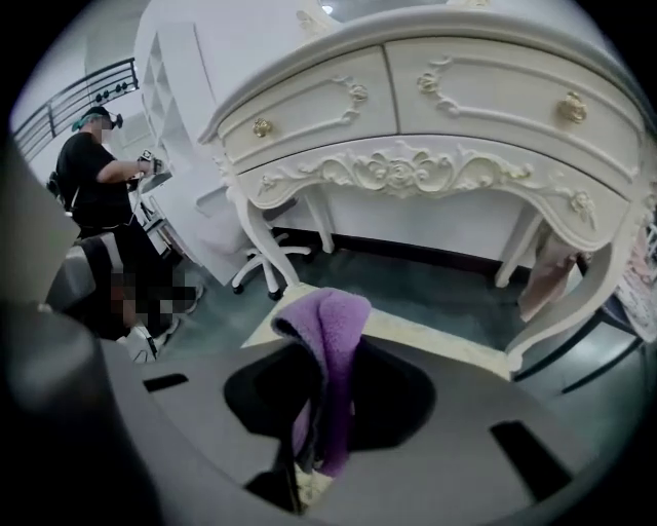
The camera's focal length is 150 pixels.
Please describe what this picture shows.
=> The picture shows a purple cloth held by a gripper in front of a white, ornately carved table with drawers, while a person dressed in black stands in the background on the left.
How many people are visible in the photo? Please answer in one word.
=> One
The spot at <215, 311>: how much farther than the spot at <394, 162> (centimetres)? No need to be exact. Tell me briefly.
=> Looks like 66 centimetres.
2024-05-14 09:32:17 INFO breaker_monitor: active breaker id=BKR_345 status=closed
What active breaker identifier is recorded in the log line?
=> The active breaker identifier recorded in the log line is BKR_345.
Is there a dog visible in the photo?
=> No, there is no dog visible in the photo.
